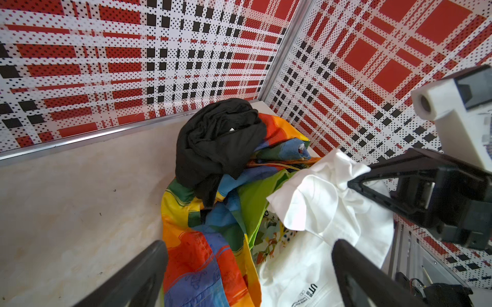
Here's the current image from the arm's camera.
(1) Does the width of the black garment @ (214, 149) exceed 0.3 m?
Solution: Nope.
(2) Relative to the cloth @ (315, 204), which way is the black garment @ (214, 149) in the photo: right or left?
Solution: left
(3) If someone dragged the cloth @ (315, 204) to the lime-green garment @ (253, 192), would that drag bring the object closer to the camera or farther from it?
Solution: farther
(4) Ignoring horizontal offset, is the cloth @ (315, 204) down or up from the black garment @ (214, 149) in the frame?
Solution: down
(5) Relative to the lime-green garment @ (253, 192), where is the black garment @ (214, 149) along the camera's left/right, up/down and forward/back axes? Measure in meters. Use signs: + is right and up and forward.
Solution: (-0.072, 0.075, -0.007)
